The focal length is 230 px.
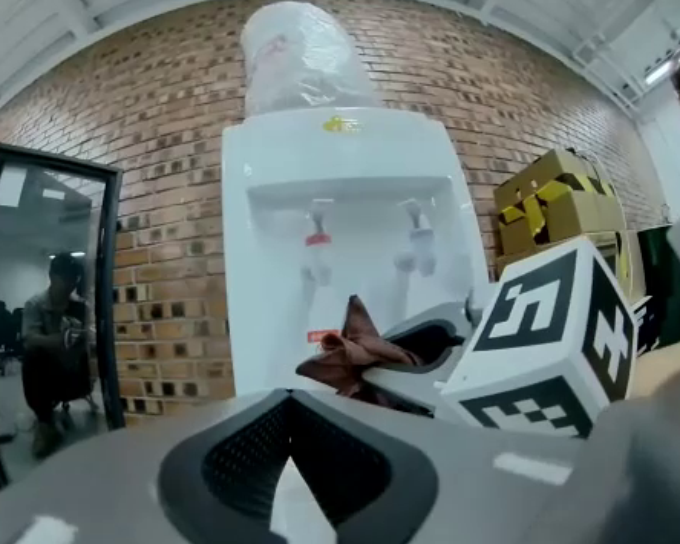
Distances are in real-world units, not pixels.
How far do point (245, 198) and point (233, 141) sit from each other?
0.077m

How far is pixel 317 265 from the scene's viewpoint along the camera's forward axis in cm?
20.6

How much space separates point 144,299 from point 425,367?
0.740 meters

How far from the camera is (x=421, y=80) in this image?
858 millimetres

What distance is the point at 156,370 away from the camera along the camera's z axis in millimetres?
512

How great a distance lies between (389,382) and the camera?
0.178 metres

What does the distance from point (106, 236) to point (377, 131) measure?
646mm

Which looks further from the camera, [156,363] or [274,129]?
[156,363]

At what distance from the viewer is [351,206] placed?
0.903 ft

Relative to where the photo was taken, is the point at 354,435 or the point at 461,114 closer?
the point at 354,435

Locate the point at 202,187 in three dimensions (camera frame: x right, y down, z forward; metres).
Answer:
(-0.418, -0.272, 0.615)

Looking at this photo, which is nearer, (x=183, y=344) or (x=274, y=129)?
(x=274, y=129)

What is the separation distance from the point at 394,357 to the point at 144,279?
2.363 ft

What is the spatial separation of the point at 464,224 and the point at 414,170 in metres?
0.086

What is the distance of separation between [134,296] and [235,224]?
0.614 m

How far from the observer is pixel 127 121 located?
583 millimetres

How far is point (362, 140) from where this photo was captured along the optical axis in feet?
0.831

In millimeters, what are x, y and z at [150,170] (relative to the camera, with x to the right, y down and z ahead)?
(-627, -361, 584)

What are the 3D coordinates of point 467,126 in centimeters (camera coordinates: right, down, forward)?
(55.9, -59.5, 85.9)

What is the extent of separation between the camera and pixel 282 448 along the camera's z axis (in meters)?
0.090

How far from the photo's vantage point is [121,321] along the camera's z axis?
0.504 meters

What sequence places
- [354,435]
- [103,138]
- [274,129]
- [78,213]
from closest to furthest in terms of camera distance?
[354,435] → [274,129] → [78,213] → [103,138]

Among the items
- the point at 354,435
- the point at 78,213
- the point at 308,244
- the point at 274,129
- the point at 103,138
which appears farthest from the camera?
the point at 103,138
